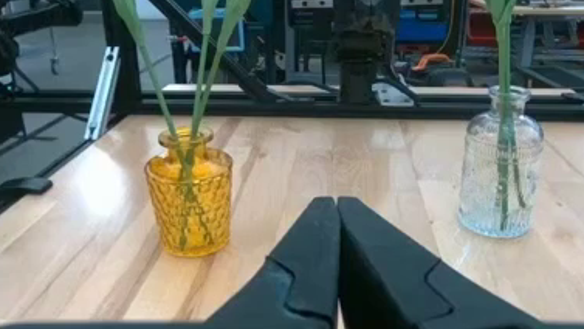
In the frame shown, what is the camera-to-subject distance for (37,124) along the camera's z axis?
3323mm

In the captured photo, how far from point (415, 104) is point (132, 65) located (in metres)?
0.43

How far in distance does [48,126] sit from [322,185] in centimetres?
311.4

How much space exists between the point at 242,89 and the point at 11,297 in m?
0.51

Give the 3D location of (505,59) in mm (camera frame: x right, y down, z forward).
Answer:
(175, -86, 404)

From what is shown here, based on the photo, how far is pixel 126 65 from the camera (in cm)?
74.4

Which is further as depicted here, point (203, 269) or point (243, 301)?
point (203, 269)

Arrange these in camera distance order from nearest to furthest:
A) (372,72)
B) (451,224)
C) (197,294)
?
(197,294), (451,224), (372,72)

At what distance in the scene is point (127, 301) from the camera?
0.37m

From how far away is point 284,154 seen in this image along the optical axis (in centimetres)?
62.4

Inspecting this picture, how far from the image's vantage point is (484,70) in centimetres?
383.7

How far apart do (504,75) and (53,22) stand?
2.280 ft

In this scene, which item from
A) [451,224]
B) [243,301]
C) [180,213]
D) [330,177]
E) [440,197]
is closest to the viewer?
[243,301]

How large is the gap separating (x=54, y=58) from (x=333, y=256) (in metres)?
4.76

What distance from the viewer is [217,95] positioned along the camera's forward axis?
0.81 metres

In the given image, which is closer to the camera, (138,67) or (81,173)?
(81,173)

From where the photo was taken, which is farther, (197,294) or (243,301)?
(197,294)

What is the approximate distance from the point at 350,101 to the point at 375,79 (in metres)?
0.05

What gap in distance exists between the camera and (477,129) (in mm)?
431

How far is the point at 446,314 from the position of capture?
0.06 meters

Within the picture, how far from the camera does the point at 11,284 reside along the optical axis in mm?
390

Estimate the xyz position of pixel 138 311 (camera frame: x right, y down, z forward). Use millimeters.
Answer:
(-108, 103, 361)

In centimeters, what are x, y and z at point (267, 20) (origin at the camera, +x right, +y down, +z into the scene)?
(-13.4, -77.6, 266.1)
